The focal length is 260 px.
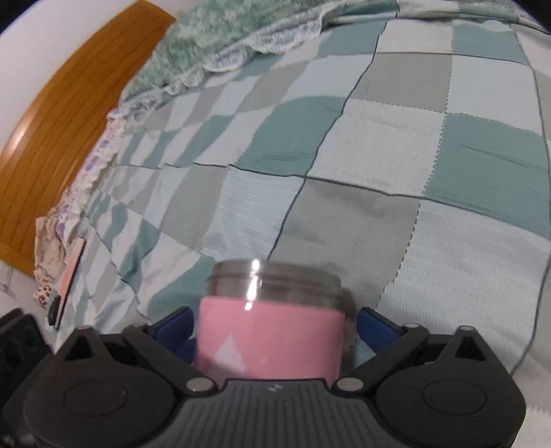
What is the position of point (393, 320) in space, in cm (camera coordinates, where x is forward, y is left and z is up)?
(13.6, -6.8, -4.3)

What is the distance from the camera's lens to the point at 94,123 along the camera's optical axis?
982 millimetres

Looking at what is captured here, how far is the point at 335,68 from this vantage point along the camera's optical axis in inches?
10.06

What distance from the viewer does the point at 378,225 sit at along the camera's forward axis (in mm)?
164

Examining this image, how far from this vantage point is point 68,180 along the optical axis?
3.126ft

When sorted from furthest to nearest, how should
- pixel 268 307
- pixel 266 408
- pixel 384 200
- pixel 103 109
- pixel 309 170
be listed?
pixel 103 109, pixel 309 170, pixel 384 200, pixel 268 307, pixel 266 408

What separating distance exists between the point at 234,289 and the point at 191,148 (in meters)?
0.35

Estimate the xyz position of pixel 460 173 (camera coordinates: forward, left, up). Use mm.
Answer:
(142, -130, 52)

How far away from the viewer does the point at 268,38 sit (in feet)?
1.26

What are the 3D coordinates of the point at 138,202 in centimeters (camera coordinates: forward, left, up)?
(43.2, 26.5, 8.5)

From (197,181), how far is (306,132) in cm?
15.7

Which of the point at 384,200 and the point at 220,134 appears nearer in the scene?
the point at 384,200

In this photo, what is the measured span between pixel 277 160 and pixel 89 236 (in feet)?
2.11

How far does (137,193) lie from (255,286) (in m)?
0.46

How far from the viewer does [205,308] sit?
0.367 ft

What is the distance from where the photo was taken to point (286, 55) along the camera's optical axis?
1.146 feet

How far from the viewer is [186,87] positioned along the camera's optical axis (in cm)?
53.9

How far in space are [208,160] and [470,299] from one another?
32.4cm

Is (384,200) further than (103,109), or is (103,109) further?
(103,109)

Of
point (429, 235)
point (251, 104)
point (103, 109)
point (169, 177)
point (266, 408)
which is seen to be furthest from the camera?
point (103, 109)

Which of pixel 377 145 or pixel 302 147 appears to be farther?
pixel 302 147

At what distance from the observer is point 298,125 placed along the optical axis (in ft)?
0.80

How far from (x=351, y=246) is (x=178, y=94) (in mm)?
642
